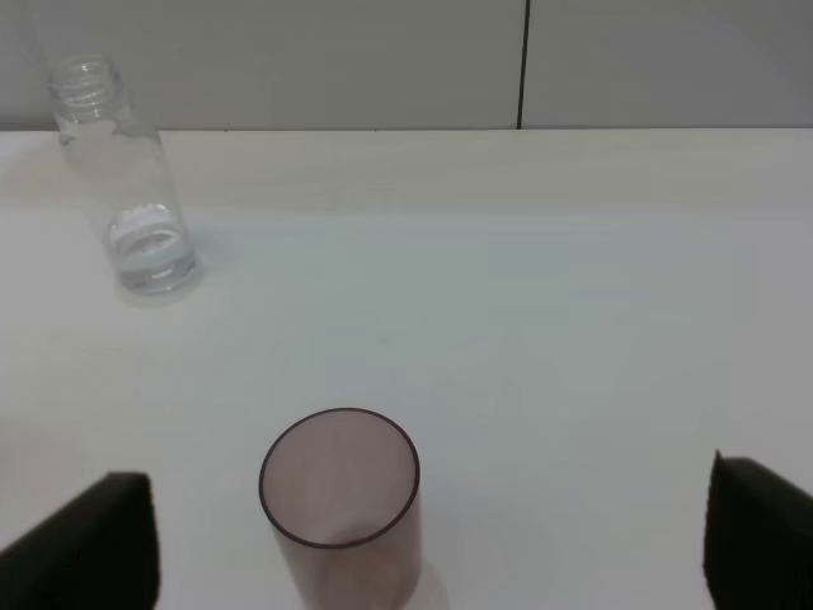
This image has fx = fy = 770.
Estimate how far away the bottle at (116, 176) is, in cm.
48.8
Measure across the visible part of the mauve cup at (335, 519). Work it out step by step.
Physical size ≈ 6.0 cm
Opposite edges: (275, 531), (419, 503)
Size in the image = sqrt((419 - 275)^2 + (531 - 503)^2) = 147 px
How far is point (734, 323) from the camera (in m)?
0.520
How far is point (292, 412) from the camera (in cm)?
47.5
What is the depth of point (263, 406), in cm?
48.0
